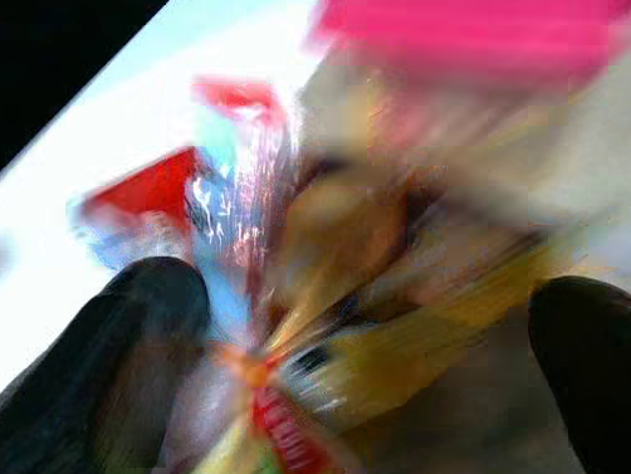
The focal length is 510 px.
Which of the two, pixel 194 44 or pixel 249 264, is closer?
pixel 249 264

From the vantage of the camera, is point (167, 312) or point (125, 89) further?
point (125, 89)

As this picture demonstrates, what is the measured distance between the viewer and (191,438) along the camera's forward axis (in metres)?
0.10

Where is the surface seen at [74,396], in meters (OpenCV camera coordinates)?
(-0.028, 0.019, 0.060)

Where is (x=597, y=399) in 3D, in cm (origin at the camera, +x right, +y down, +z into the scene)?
(4.3, 2.5, 7.7)

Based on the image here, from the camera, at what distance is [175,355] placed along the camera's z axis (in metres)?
0.09

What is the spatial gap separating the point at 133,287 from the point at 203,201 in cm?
2.8

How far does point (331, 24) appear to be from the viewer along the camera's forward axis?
0.17 metres

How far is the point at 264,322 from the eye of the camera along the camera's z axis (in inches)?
3.99

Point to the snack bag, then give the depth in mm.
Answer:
(290,358), 102 mm

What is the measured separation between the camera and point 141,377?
0.240 feet

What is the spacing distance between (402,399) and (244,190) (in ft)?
0.17

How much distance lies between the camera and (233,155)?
0.332ft

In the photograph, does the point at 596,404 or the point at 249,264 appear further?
the point at 249,264

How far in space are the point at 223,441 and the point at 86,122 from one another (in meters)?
0.20

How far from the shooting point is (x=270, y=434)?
0.10 m

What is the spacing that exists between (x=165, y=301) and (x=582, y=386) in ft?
0.23

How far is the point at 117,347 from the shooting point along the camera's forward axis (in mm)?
68
